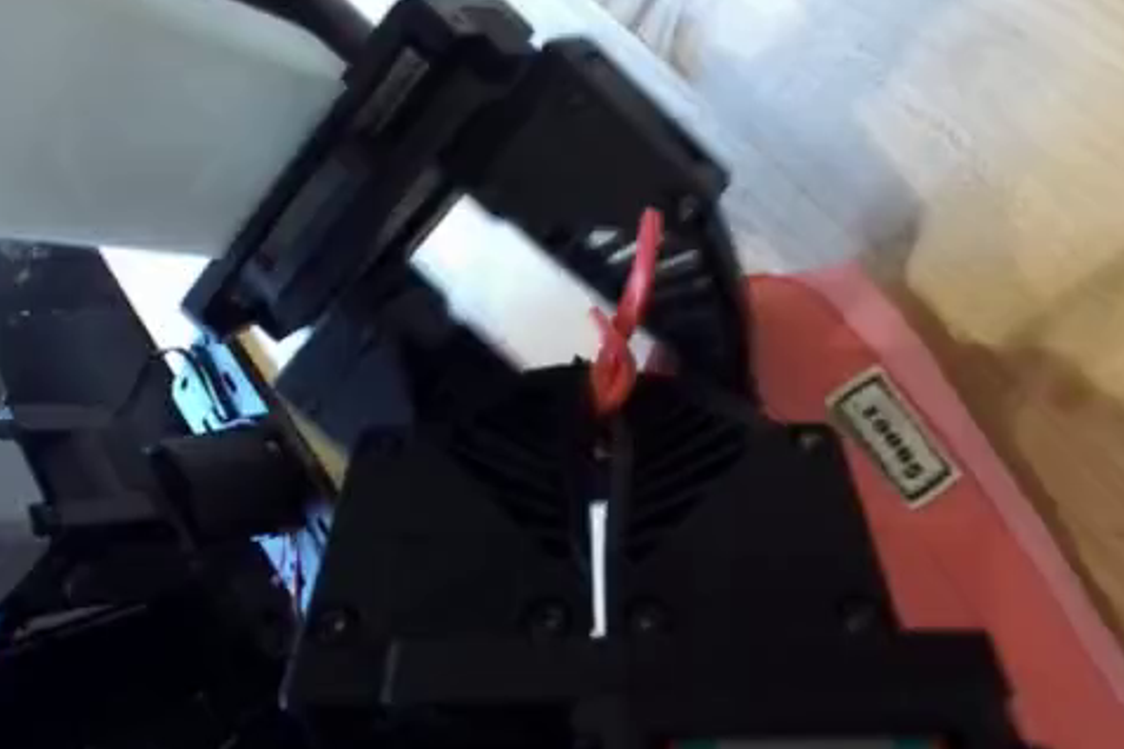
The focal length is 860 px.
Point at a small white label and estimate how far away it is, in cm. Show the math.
Location: (870, 408)
Opposite edges: (848, 382), (933, 495)
Apparent span = sqrt((933 - 848)^2 + (495 - 382)^2) = 141 px
Physical span: about 3.7 cm
Distance from the camera = focal length * physical span / apparent span = 860 * 3.7 / 141 = 22.6 cm
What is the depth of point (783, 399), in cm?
23.0
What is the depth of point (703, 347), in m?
0.212
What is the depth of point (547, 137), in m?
0.192
